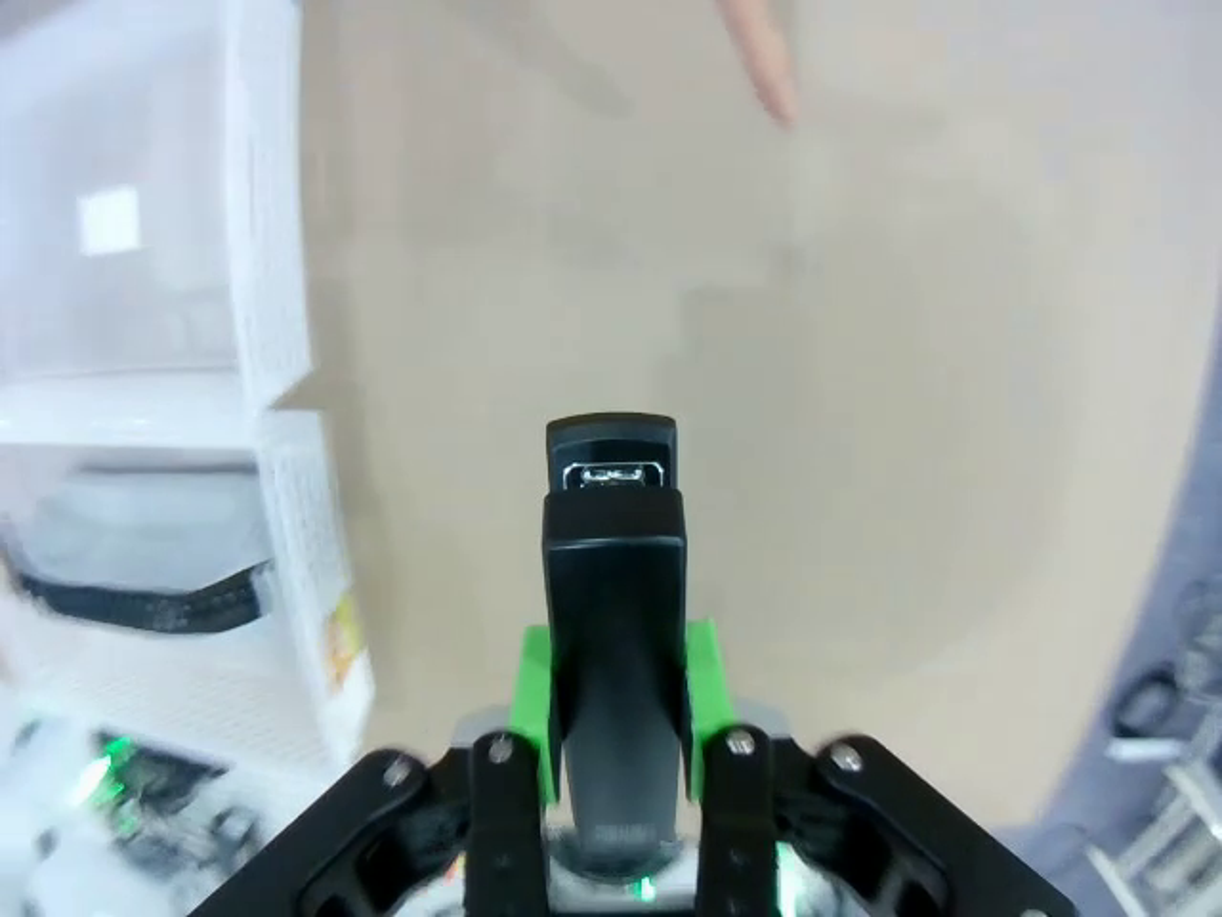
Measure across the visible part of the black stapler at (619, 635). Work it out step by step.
Real size ≈ 2.4 cm
Endpoints: (553, 638), (684, 634)
Size in the image = √((684 - 553)² + (638 - 634)²) = 131 px
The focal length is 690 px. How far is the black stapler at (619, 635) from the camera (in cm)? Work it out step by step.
Distance = focal length × real size / size in the image = 690 × 2.4 / 131 = 12.6 cm
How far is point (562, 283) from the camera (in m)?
0.307
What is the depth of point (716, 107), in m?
0.271
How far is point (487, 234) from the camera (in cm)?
30.0
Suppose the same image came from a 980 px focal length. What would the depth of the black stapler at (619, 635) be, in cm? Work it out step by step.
Distance = focal length × real size / size in the image = 980 × 2.4 / 131 = 18.0 cm
